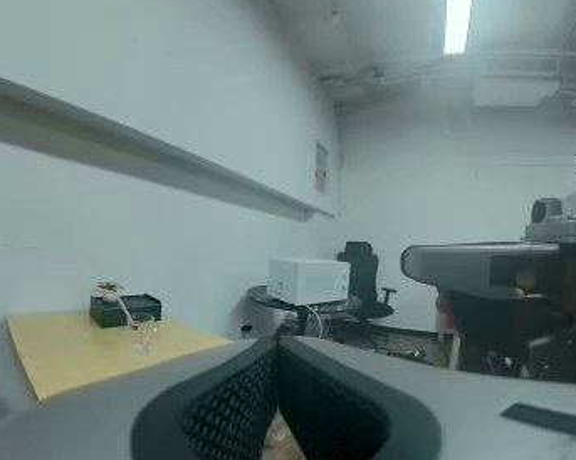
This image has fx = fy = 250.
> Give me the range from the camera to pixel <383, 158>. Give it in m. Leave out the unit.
3.184
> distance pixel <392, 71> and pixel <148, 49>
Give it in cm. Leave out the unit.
272.6
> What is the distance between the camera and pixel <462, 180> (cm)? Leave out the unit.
276.4
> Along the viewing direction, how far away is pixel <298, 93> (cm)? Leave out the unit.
222.0
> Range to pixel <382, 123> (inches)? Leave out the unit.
126.2
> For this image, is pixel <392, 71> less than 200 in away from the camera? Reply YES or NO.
YES.
